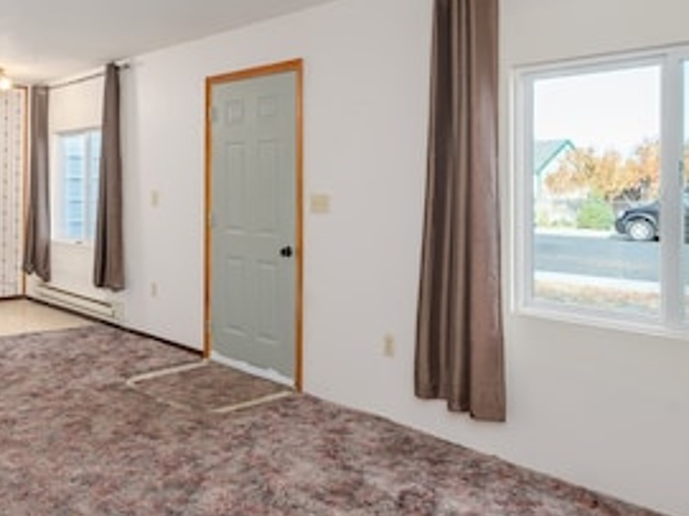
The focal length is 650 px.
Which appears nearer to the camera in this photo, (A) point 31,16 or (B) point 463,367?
(B) point 463,367

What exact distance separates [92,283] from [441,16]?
4.45 metres

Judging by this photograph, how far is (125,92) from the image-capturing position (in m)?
5.63

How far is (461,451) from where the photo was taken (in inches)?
140

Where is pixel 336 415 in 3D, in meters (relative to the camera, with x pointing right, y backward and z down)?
(-0.07, -4.02, 0.90)

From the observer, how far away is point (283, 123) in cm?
433

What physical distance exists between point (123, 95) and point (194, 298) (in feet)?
6.65

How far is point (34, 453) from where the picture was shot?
326cm

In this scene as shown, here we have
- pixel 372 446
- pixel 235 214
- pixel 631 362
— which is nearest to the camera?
pixel 631 362

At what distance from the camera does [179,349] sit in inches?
210

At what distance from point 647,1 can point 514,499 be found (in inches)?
86.9

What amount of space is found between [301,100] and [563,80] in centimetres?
168

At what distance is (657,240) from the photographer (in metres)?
2.98

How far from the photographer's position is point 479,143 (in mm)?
3187

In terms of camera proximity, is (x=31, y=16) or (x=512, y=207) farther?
(x=31, y=16)

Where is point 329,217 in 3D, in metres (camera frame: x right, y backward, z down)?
(-0.12, -4.13, -0.28)

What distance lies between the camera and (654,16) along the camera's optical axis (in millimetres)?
2791

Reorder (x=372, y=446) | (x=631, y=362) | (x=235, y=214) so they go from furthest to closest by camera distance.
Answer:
(x=235, y=214), (x=372, y=446), (x=631, y=362)

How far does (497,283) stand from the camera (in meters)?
3.26

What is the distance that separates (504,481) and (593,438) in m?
0.44

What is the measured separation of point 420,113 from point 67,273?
468 centimetres

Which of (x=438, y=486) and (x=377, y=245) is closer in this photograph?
(x=438, y=486)

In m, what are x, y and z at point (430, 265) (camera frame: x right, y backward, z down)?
(0.43, -3.48, 0.02)
